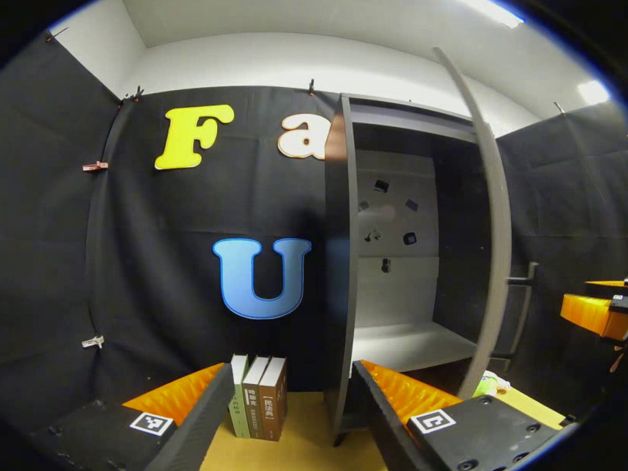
**the depth at the cabinet at (407,238) in meters? Digits only.**
0.755

**Measure how much further back pixel (118,272) is relative to pixel (170,402). (Unit: meters) Digits only.**
0.547

**nearer the camera? pixel (98,313) or pixel (120,111)**
pixel (98,313)

**distance camera pixel (297,214)
(Unit: meters) Digits only.**
0.845

**Distance of pixel (165,160) from the lens in meters? Digits only.**
0.725

**At what distance from the camera does pixel (305,311) appear in meters? Digits only.**
0.821

**How far from pixel (118,272) is the cabinet at (407,238) in meters? Digits only.**
0.971

